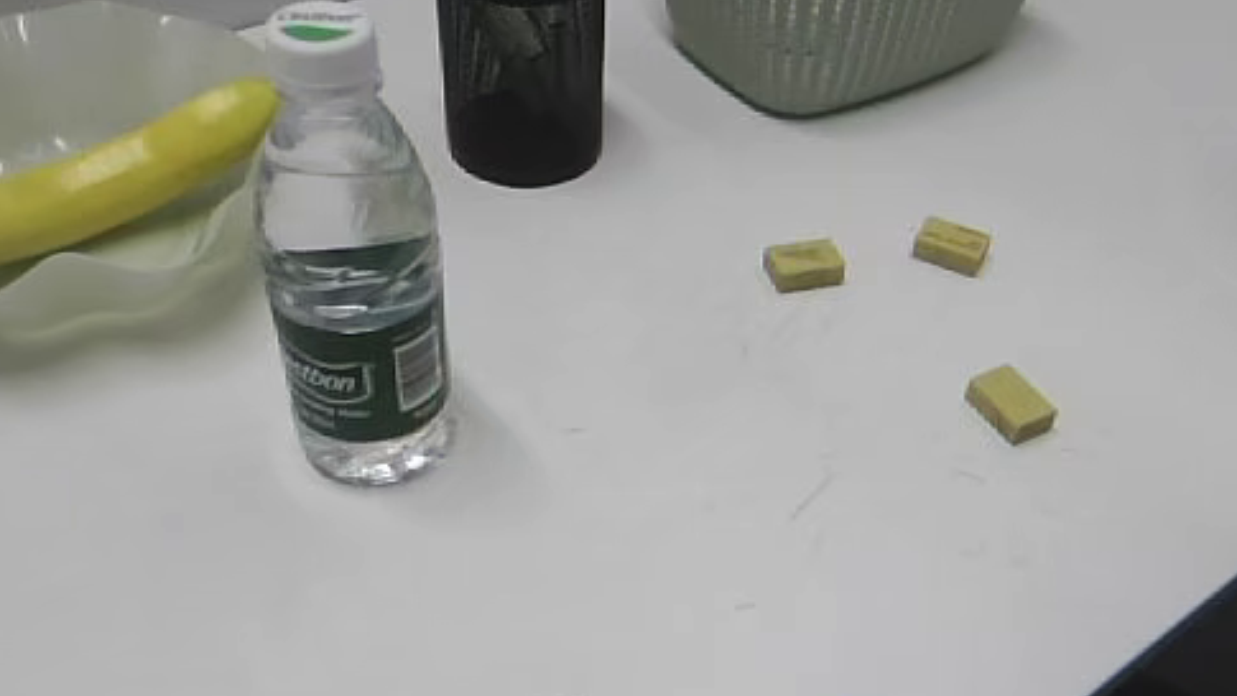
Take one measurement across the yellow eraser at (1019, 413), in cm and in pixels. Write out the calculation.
Actual size ≈ 3.3 cm
Opposite edges: (982, 376), (1040, 434)
Size in the image = √((1040 − 982)² + (434 − 376)²) = 82 px
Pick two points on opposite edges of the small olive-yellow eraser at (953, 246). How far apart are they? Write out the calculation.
Actual size ≈ 3.3 cm
Opposite edges: (917, 234), (985, 257)
Size in the image = √((985 − 917)² + (257 − 234)²) = 72 px
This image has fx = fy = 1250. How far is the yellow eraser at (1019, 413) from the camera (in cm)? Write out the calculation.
Distance from the camera = focal length × actual size / size in the image = 1250 × 3.3 / 82 = 50.3 cm
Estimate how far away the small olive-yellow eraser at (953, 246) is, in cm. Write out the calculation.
Distance from the camera = focal length × actual size / size in the image = 1250 × 3.3 / 72 = 57.3 cm
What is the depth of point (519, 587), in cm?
44.7
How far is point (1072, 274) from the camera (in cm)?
59.6
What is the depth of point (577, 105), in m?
0.604
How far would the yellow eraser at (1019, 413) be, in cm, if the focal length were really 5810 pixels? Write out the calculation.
Distance from the camera = focal length × actual size / size in the image = 5810 × 3.3 / 82 = 233.8 cm
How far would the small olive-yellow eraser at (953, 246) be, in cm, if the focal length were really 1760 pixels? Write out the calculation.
Distance from the camera = focal length × actual size / size in the image = 1760 × 3.3 / 72 = 80.7 cm
